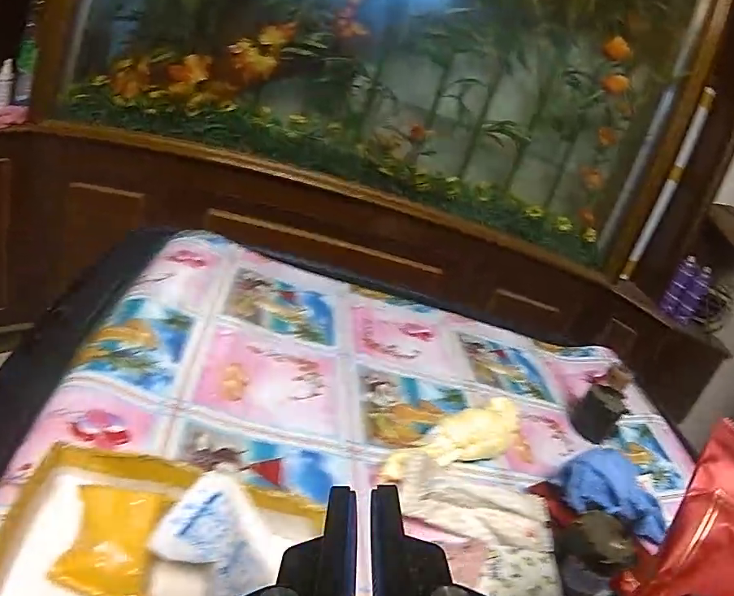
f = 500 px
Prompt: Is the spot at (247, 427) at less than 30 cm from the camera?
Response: no

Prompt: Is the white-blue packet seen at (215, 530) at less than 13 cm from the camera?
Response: no

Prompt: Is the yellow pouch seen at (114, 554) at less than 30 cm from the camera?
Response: yes

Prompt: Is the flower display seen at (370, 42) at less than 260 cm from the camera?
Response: yes

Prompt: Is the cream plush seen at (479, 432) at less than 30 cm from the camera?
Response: no

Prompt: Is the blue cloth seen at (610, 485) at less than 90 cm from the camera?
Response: yes

